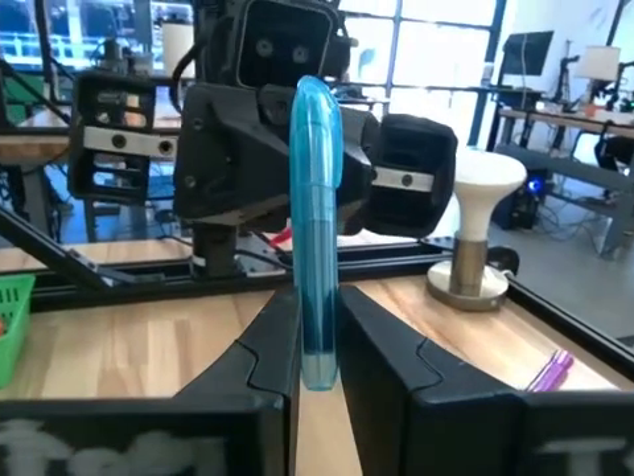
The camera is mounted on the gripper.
<question>So which is further, the surface at <262, 278> or the surface at <395, 331>? Tell me briefly.</question>
<answer>I'd go with the surface at <262, 278>.</answer>
<question>So which is further, the surface at <628, 165> or the surface at <465, 273>? Tell me briefly.</question>
<answer>I'd go with the surface at <628, 165>.</answer>
<question>So which is further, the surface at <180, 198> or the surface at <610, 123>? Tell me briefly.</question>
<answer>I'd go with the surface at <610, 123>.</answer>
<question>Depth to the surface at <403, 98>, please. In cm, please. Tell me briefly.</question>
<answer>About 479.3 cm from the camera.</answer>
<question>The surface at <403, 98> and the surface at <395, 331>: distance, in cm? Tell me briefly.</question>
<answer>It's about 504.5 cm.</answer>
